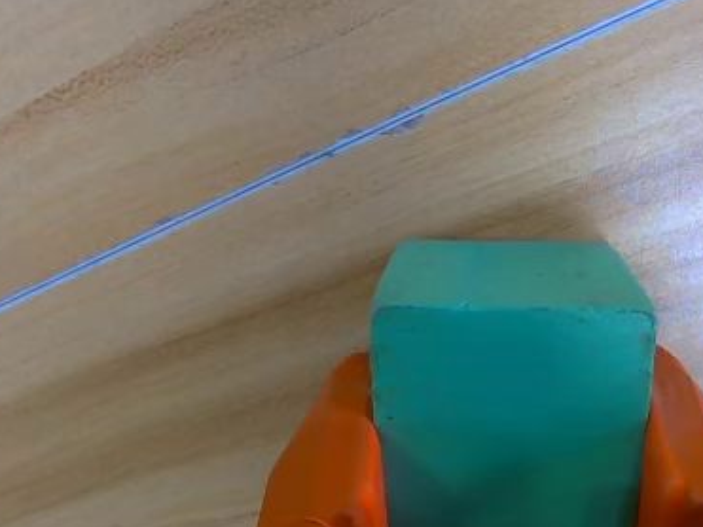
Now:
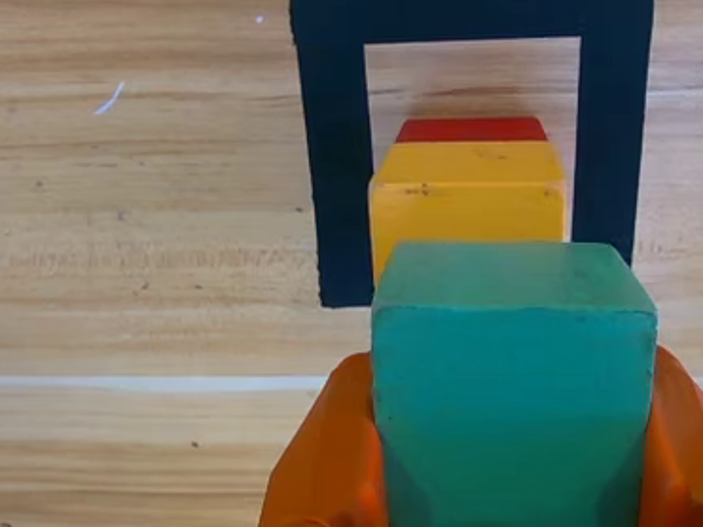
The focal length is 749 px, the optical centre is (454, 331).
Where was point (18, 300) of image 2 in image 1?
out of view
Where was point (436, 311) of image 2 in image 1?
moved
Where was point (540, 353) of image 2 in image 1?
moved
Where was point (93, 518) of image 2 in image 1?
out of view
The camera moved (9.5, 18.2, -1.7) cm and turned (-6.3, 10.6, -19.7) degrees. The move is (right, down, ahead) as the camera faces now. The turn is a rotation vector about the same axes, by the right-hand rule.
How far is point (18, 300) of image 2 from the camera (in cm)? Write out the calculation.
Match in image 1: out of view, so can't triangulate
Estimated depth ~ 25.5 cm
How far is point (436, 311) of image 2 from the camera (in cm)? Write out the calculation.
Match in image 1: it moved, so can't triangulate
Estimated depth ~ 10.8 cm
